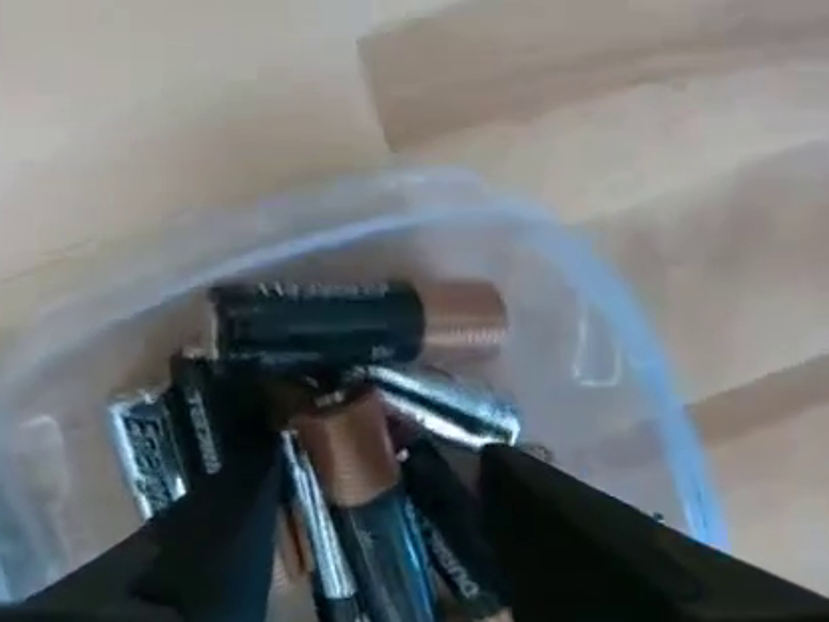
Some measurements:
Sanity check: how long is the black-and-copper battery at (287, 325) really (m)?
0.056 metres

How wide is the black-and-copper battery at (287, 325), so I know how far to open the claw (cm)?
1.5 centimetres

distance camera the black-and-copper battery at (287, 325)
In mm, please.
114 millimetres

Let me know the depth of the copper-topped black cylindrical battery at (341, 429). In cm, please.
11.4 centimetres

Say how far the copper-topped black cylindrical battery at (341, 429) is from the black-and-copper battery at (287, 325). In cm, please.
2.1 centimetres

